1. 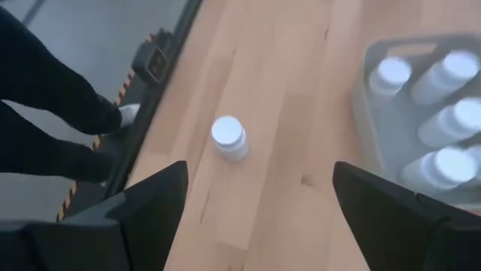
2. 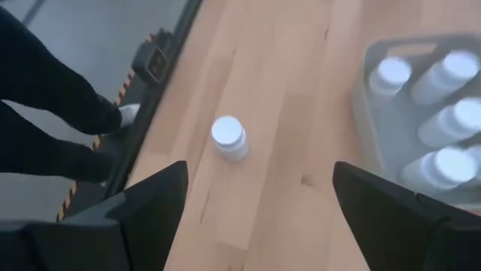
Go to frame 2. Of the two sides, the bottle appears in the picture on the right.
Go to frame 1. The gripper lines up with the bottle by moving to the right.
